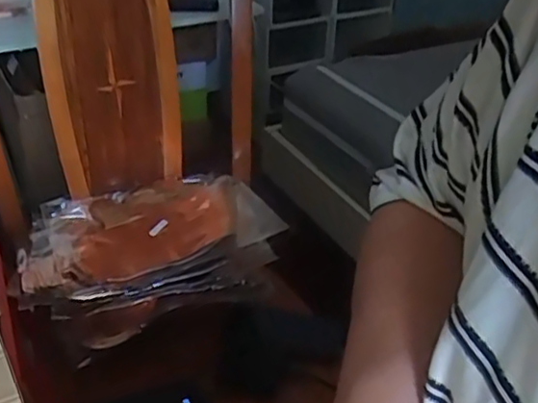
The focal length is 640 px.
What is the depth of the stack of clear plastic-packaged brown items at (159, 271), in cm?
90.0
